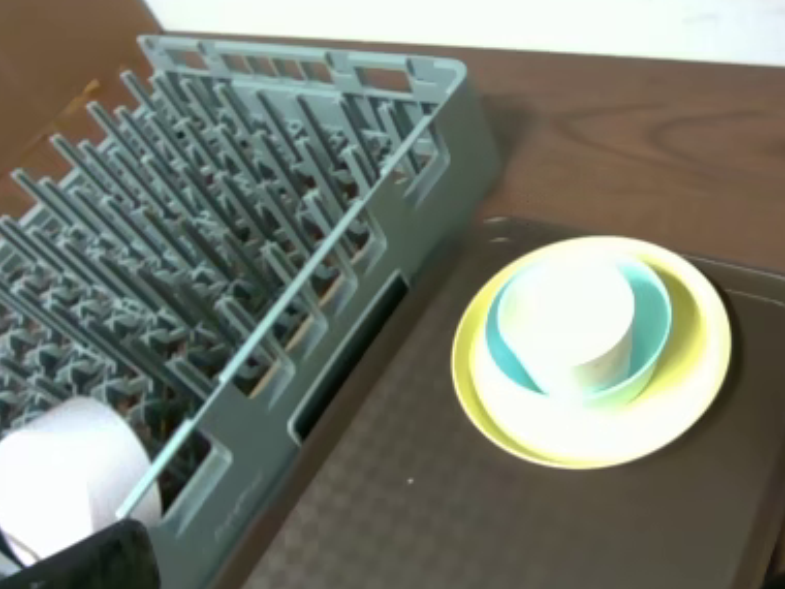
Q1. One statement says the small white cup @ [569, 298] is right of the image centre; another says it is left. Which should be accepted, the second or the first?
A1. the first

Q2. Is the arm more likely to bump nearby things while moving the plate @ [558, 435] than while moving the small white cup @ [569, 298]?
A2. yes

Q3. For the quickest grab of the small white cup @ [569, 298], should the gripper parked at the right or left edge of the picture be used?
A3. right

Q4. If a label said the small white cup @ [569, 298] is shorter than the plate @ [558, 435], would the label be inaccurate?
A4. no

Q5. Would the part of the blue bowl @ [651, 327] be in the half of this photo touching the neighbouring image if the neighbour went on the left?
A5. no

